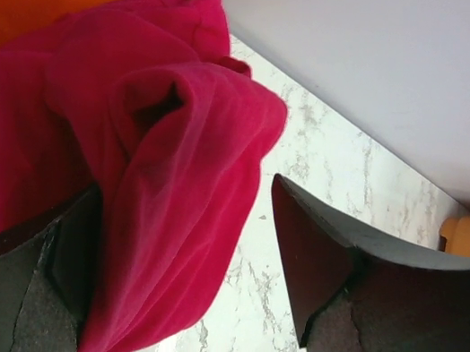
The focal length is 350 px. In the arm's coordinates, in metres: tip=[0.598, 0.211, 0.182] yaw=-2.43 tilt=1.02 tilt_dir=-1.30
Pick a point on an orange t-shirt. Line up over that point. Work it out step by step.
Orange t-shirt: at (8, 8)
Going straight down, the gripper lands at: (188, 187)
Offset right in the image: about -0.059 m
Offset up in the image: about 0.089 m
Image right, in the arm's axes = (cos(yaw), sin(yaw)) = (cos(-2.43), sin(-2.43)) = (-0.757, -0.653)
Image up, in the arm's axes = (-sin(yaw), cos(yaw)) = (0.653, -0.757)
Move = offset right * image right + offset up * image up = -0.059 * (-0.757, -0.653) + 0.089 * (0.653, -0.757) = (0.103, -0.029) m
New position = tip + move = (0.598, 0.211) + (0.103, -0.029) = (0.701, 0.182) m
Distance to move = sqrt(0.103^2 + (-0.029)^2) = 0.107 m
Lined up to begin with (within 0.02 m)? 0.107 >= 0.02, so no
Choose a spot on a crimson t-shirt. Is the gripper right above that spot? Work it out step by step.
Crimson t-shirt: at (169, 160)
Going straight down, the gripper lands at: (188, 187)
Offset right in the image: about -0.022 m
Offset up in the image: about 0.013 m
Image right, in the arm's axes = (cos(yaw), sin(yaw)) = (cos(-2.43), sin(-2.43)) = (-0.757, -0.653)
Image up, in the arm's axes = (-sin(yaw), cos(yaw)) = (0.653, -0.757)
Move = offset right * image right + offset up * image up = -0.022 * (-0.757, -0.653) + 0.013 * (0.653, -0.757) = (0.025, 0.005) m
New position = tip + move = (0.598, 0.211) + (0.025, 0.005) = (0.623, 0.216) m
Distance to move = sqrt(0.025^2 + 0.005^2) = 0.025 m
Lined up (within 0.02 m)? 0.025 >= 0.02, so no
